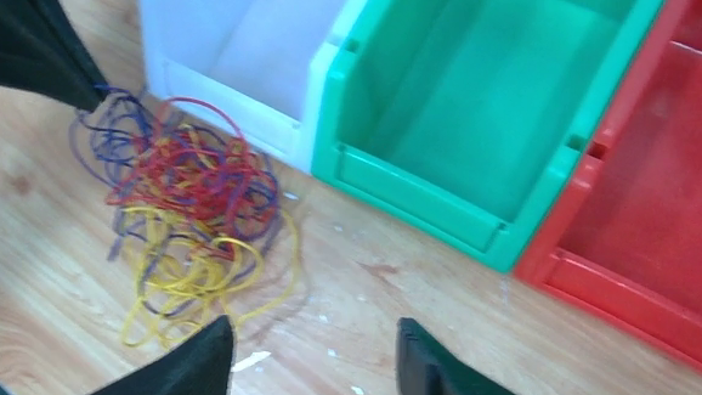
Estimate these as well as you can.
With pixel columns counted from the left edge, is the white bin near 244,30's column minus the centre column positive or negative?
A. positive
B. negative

B.

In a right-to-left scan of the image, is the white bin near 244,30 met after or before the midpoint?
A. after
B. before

A.

